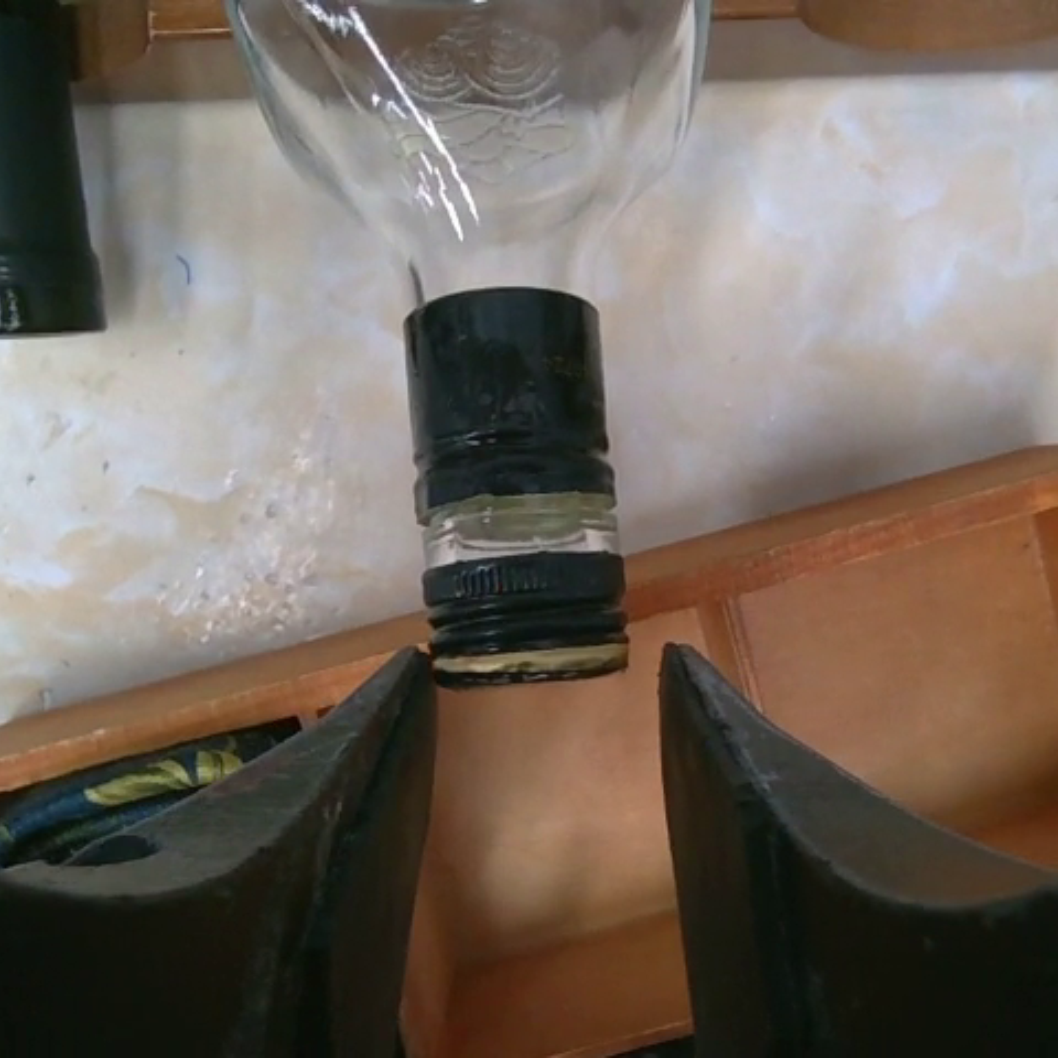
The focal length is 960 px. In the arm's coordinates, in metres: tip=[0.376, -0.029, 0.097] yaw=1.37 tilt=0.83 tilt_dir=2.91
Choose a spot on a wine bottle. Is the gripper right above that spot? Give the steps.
Wine bottle: at (510, 430)
Going straight down, the gripper lands at: (548, 666)
Offset right in the image ≈ -0.006 m
Offset up in the image ≈ 0.034 m
Image right, in the arm's axes = (cos(yaw), sin(yaw)) = (cos(1.37), sin(1.37)) = (0.199, 0.980)
Image up, in the arm's axes = (-sin(yaw), cos(yaw)) = (-0.980, 0.199)
Move = offset right × image right + offset up × image up = -0.006 × (0.199, 0.980) + 0.034 × (-0.980, 0.199) = (-0.035, 0.001) m
Target = tip + move = (0.376, -0.029) + (-0.035, 0.001) = (0.341, -0.028) m
Distance to move = √((-0.035)² + 0.001²) = 0.035 m
Lined up (within 0.02 m)? 0.035 ≥ 0.02, so no
